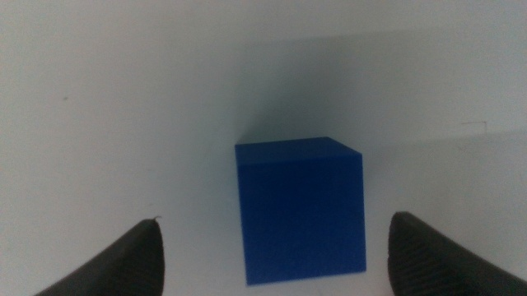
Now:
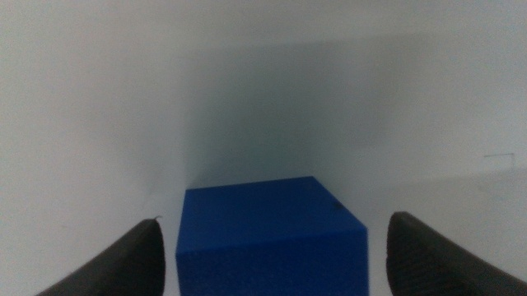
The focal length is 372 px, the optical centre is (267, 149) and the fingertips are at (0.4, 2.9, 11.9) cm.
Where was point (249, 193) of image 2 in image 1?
[282, 146]
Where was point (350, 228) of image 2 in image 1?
[351, 154]
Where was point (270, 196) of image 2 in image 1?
[297, 147]
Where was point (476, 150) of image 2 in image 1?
[455, 118]
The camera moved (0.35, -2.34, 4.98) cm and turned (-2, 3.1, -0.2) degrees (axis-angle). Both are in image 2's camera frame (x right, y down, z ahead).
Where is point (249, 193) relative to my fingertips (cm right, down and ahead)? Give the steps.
Same point in image 1: (282, 146)
Lens distortion: small
Corrected for the turn = (282, 146) rotated by (2, -3.1, 0.2) degrees = (262, 133)
Disparity in y = 133 - 193 = -60 px
Pixels from centre = 133 - 149 = -16 px
Depth = (focal length * move down - pixels from centre * move ahead) / disparity = (372 * (-2.34) - (-16) * 4.98) / (-60) = (-870.48 - (-79.68)) / (-60) = -790.8 / (-60) = 13.2 cm
Right of the camera = (x - centre x) * depth / focal length = (249 - 267) * 13.2 / 372 = -0.6 cm
Down from the camera = (y - centre y) * depth / focal length = (193 - 149) * 13.2 / 372 = 1.6 cm
Offset = (right, down, depth) - fingertips = (-0.6, 1.6, 13.2) - (0.4, 2.9, 11.9) = (-1.0, -1.3, 1.3) cm
Would the fingertips close on that exact spot? no
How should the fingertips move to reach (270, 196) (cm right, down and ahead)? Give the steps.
Same point in image 1: (297, 147)
Lens distortion: small
Corrected for the turn = (297, 147) rotated by (2, -3.1, 0.2) degrees = (277, 134)
Disparity in y = 134 - 196 = -62 px
Pixels from centre = 134 - 149 = -15 px
Depth = (focal length * move down - pixels from centre * move ahead) / disparity = (372 * (-2.34) - (-15) * 4.98) / (-62) = (-870.48 - (-74.7)) / (-62) = -795.78 / (-62) = 12.8 cm
Right of the camera = (x - centre x) * depth / focal length = (270 - 267) * 12.8 / 372 = 0.1 cm
Down from the camera = (y - centre y) * depth / focal length = (196 - 149) * 12.8 / 372 = 1.6 cm
Offset = (right, down, depth) - fingertips = (0.1, 1.6, 12.8) - (0.4, 2.9, 11.9) = (-0.3, -1.3, 0.9) cm
Would the fingertips close on that exact spot? maybe
